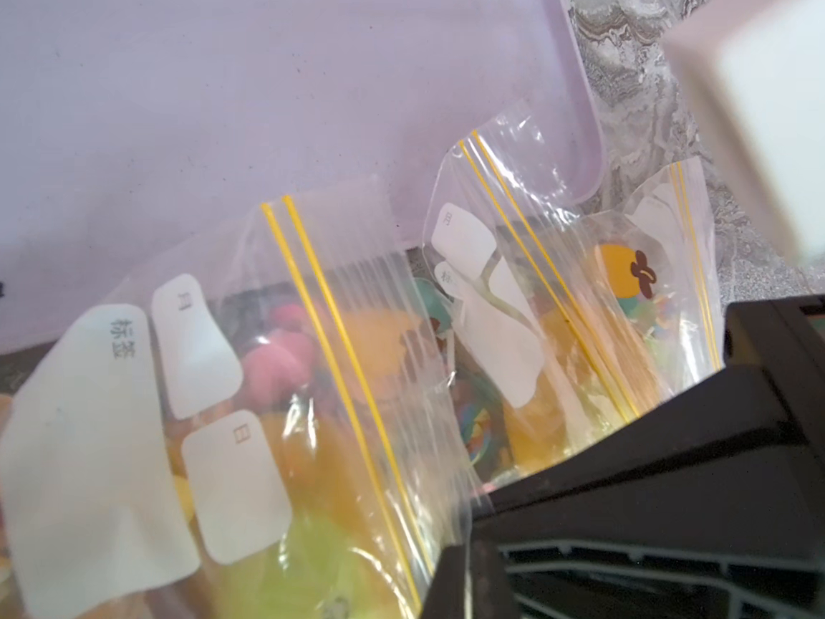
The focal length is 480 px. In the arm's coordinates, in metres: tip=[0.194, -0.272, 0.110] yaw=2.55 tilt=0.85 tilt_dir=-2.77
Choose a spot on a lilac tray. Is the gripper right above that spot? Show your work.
Lilac tray: pixel (96, 57)
Going straight down, the gripper lands at: (411, 535)
Error right in the image: about -0.081 m
Error up in the image: about 0.132 m
Image right, in the arm's axes = (cos(yaw), sin(yaw)) = (cos(2.55), sin(2.55)) = (-0.830, 0.558)
Image up, in the arm's axes = (-sin(yaw), cos(yaw)) = (-0.558, -0.830)
Move = error right * image right + error up * image up = -0.081 * (-0.830, 0.558) + 0.132 * (-0.558, -0.830) = (-0.006, -0.155) m
Goal = tip + move = (0.194, -0.272) + (-0.006, -0.155) = (0.188, -0.427) m
Length of the move = sqrt((-0.006)^2 + (-0.155)^2) = 0.155 m
Lined up (within 0.02 m)? 0.155 >= 0.02, so no
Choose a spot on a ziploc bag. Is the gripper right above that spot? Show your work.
Ziploc bag: pixel (81, 529)
Going straight down, the gripper lands at: (411, 535)
Error right in the image: about -0.065 m
Error up in the image: about 0.008 m
Image right, in the arm's axes = (cos(yaw), sin(yaw)) = (cos(2.55), sin(2.55)) = (-0.830, 0.558)
Image up, in the arm's axes = (-sin(yaw), cos(yaw)) = (-0.558, -0.830)
Move = error right * image right + error up * image up = -0.065 * (-0.830, 0.558) + 0.008 * (-0.558, -0.830) = (0.049, -0.043) m
Goal = tip + move = (0.194, -0.272) + (0.049, -0.043) = (0.243, -0.315) m
Length of the move = sqrt(0.049^2 + (-0.043)^2) = 0.065 m
Lined up (within 0.02 m)? 0.065 >= 0.02, so no
